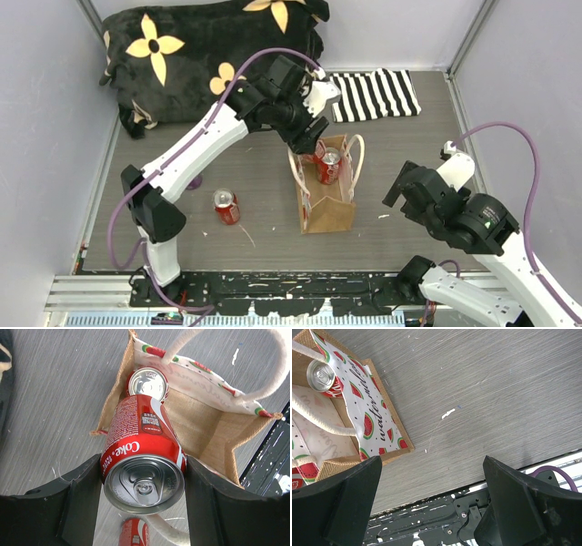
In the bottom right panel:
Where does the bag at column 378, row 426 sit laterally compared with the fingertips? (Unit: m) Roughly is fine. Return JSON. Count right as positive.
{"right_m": -0.09}
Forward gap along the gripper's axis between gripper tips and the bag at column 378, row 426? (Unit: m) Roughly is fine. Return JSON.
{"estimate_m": 0.12}
